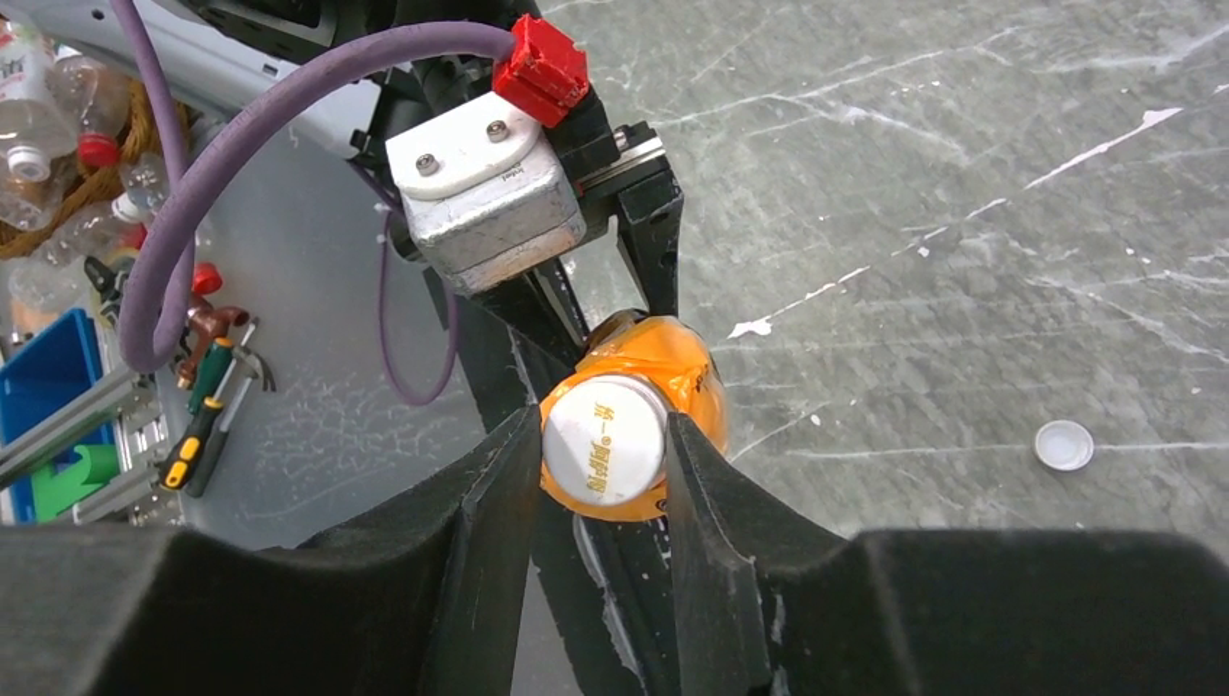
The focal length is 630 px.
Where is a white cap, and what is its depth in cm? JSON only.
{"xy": [603, 435], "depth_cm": 14.8}
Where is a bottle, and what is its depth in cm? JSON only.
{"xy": [594, 477], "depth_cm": 14.8}
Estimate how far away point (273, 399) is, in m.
0.647
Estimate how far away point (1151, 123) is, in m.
0.410
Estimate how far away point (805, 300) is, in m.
0.473
